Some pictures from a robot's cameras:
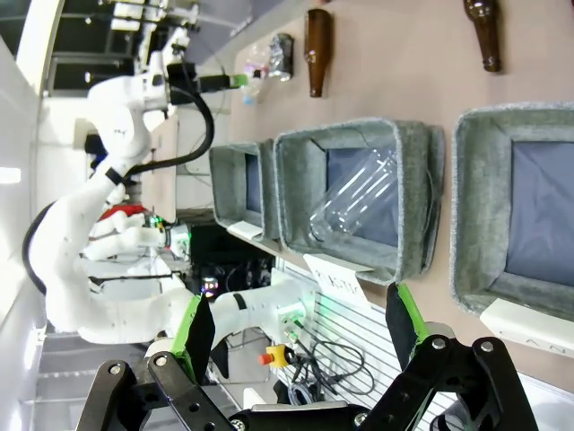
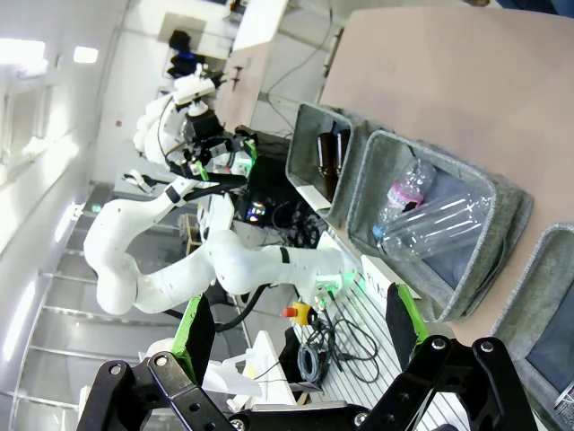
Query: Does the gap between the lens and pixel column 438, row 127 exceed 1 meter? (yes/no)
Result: no
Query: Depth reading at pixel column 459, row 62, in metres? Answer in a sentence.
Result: The photo places pixel column 459, row 62 at a depth of 0.503 meters.
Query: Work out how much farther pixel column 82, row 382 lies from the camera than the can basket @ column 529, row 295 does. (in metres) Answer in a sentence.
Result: Pixel column 82, row 382 is more remote from the camera than the can basket @ column 529, row 295 by 1.787 meters.
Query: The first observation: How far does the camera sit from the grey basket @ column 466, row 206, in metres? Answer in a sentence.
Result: The camera is separated from the grey basket @ column 466, row 206 by 0.337 meters.
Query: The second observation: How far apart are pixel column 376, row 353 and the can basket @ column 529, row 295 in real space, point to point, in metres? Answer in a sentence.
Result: Measured point to point, pixel column 376, row 353 and the can basket @ column 529, row 295 are 0.557 meters apart.
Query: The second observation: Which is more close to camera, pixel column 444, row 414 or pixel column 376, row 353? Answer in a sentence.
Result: Pixel column 444, row 414 and pixel column 376, row 353 differ in depth, and the closer of them is pixel column 444, row 414.
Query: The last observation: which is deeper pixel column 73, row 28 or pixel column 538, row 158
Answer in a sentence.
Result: Between pixel column 73, row 28 and pixel column 538, row 158, the object deeper in the scene is pixel column 73, row 28.
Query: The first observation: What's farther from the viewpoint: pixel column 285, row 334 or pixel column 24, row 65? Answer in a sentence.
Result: Between pixel column 285, row 334 and pixel column 24, row 65, the greater distance from the camera belongs to pixel column 24, row 65.
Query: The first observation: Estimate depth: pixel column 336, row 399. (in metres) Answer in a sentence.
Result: Seen from the camera, pixel column 336, row 399 lies at a depth of 0.838 meters.
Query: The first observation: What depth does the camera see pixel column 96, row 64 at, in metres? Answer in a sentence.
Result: The distance between the lens and pixel column 96, row 64 is 4.269 meters.
